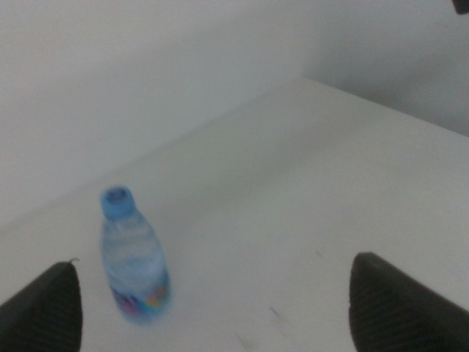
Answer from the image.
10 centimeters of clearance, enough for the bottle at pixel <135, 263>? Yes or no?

yes

